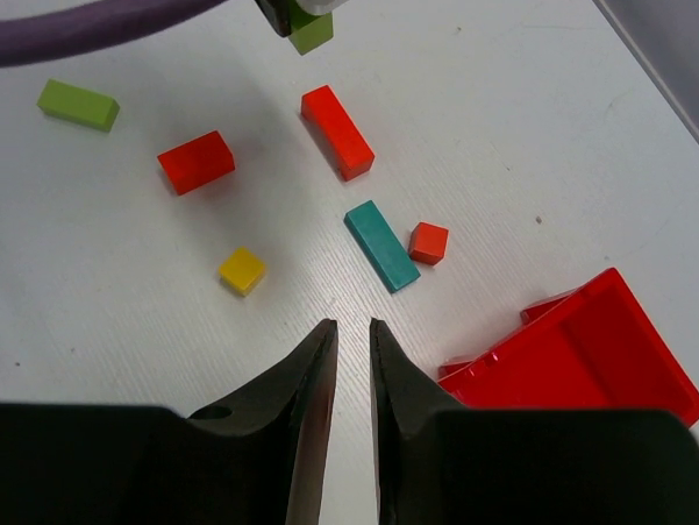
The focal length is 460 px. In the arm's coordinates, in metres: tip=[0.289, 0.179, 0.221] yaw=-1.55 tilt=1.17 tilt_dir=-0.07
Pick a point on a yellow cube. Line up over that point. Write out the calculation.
Yellow cube: at (241, 270)
Where the gripper would land: (311, 374)
Error right in the image ≈ -0.055 m
Error up in the image ≈ 0.071 m
Image right, in the arm's axes = (cos(yaw), sin(yaw)) = (cos(-1.55), sin(-1.55)) = (0.021, -1.000)
Image up, in the arm's axes = (-sin(yaw), cos(yaw)) = (1.000, 0.021)
Move = error right × image right + error up × image up = -0.055 × (0.021, -1.000) + 0.071 × (1.000, 0.021) = (0.070, 0.056) m
New position = tip + move = (0.289, 0.179) + (0.070, 0.056) = (0.359, 0.235) m
Length of the move = √(0.070² + 0.056²) = 0.090 m
Lined up before the move (within 0.02 m)? 0.090 ≥ 0.02, so no
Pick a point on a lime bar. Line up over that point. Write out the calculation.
Lime bar: at (65, 101)
Where the gripper would land: (311, 374)
Error right in the image ≈ -0.197 m
Error up in the image ≈ 0.200 m
Image right, in the arm's axes = (cos(yaw), sin(yaw)) = (cos(-1.55), sin(-1.55)) = (0.021, -1.000)
Image up, in the arm's axes = (-sin(yaw), cos(yaw)) = (1.000, 0.021)
Move = error right × image right + error up × image up = -0.197 × (0.021, -1.000) + 0.200 × (1.000, 0.021) = (0.196, 0.201) m
New position = tip + move = (0.289, 0.179) + (0.196, 0.201) = (0.485, 0.380) m
Length of the move = √(0.196² + 0.201²) = 0.281 m
Lined up before the move (within 0.02 m)? 0.281 ≥ 0.02, so no
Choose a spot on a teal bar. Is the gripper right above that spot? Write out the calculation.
Teal bar: at (365, 221)
Where the gripper would land: (311, 374)
Error right in the image ≈ 0.039 m
Error up in the image ≈ 0.120 m
Image right, in the arm's axes = (cos(yaw), sin(yaw)) = (cos(-1.55), sin(-1.55)) = (0.021, -1.000)
Image up, in the arm's axes = (-sin(yaw), cos(yaw)) = (1.000, 0.021)
Move = error right × image right + error up × image up = 0.039 × (0.021, -1.000) + 0.120 × (1.000, 0.021) = (0.121, -0.036) m
New position = tip + move = (0.289, 0.179) + (0.121, -0.036) = (0.410, 0.143) m
Length of the move = √(0.121² + (-0.036)²) = 0.126 m
Lined up (within 0.02 m)? 0.126 ≥ 0.02, so no
